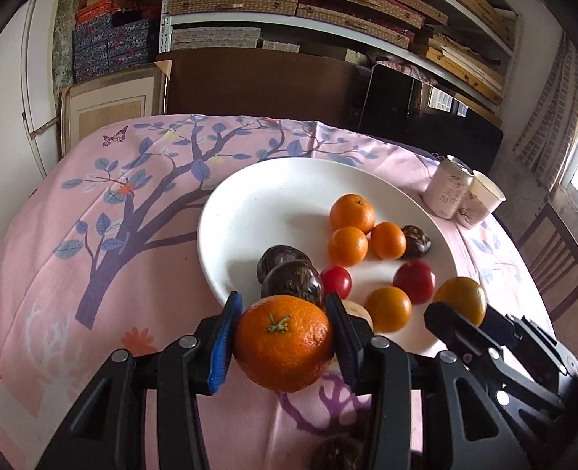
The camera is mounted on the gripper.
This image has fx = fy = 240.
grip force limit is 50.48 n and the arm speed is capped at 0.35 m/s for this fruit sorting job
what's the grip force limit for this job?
50.48 n
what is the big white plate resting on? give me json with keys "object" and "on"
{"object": "white plate", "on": "tablecloth"}
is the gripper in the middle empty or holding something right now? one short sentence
it's holding a round orange fruit.
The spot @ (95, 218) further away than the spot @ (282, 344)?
yes
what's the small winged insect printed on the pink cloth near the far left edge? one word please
butterfly
